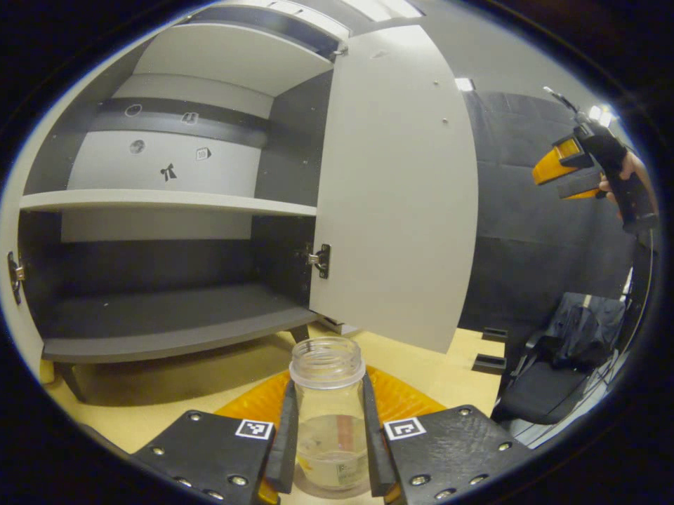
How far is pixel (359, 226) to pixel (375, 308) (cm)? It's about 13.9 centimetres.
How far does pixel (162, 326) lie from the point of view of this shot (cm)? Pixel (162, 326) sits about 24.4 centimetres away.
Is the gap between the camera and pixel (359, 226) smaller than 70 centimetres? yes
